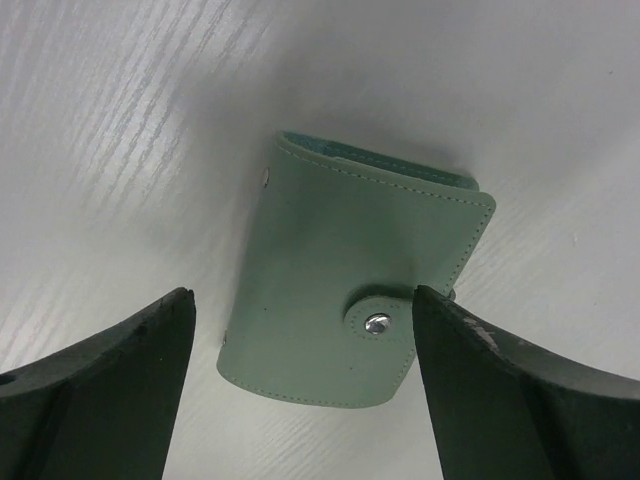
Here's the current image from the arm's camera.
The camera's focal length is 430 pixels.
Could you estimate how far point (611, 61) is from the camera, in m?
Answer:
0.142
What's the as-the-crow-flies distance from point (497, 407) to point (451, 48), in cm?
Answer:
10.7
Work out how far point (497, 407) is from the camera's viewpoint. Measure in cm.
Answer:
8.2
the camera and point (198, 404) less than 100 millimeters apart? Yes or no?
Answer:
no
